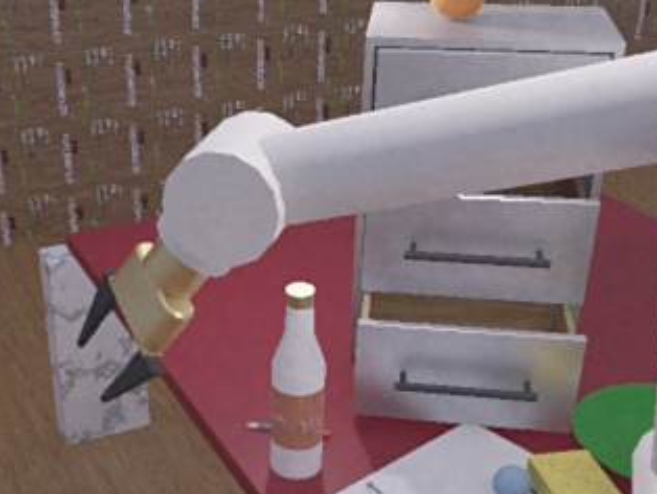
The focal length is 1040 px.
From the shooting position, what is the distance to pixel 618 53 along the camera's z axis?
1258 mm

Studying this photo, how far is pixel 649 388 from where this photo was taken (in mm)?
1389

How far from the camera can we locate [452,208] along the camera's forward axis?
1.247 m

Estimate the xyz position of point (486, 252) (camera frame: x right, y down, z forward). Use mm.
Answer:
(185, 8, 1266)

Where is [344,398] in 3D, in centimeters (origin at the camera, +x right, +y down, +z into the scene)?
(2.0, 19.9, 136.0)

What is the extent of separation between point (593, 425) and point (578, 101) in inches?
25.91

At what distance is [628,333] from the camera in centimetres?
154.9

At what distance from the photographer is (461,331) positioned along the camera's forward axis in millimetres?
1245

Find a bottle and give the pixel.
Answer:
(298,390)

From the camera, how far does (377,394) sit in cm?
129.1

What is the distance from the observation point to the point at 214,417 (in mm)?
1306

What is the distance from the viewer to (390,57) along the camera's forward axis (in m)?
1.269

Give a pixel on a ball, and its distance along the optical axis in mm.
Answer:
[511, 484], 1153 mm
